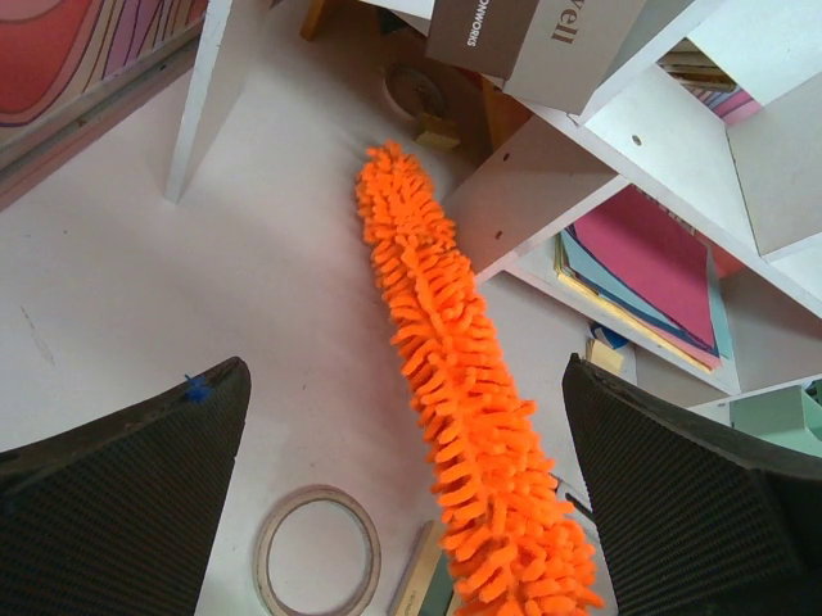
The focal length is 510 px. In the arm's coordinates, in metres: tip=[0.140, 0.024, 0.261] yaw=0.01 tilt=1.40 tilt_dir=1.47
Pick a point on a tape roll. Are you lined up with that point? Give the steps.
Tape roll: at (310, 494)
Spot straight below the gripper: (216, 484)
Offset right in the picture: about 0.066 m
Offset up in the picture: about -0.002 m
Picture right, in the arm's axes = (cos(yaw), sin(yaw)) = (cos(0.01), sin(0.01)) = (1.000, 0.010)
Picture up, in the arm's axes = (-sin(yaw), cos(yaw)) = (-0.010, 1.000)
Move = offset right * picture right + offset up * picture up = 0.066 * (1.000, 0.010) + (-0.002) * (-0.010, 1.000) = (0.066, -0.001) m
New position = tip + move = (0.140, 0.024) + (0.066, -0.001) = (0.206, 0.023) m
Distance to move = sqrt(0.066^2 + (-0.001)^2) = 0.066 m
Lined up (within 0.02 m)? 0.066 >= 0.02, so no
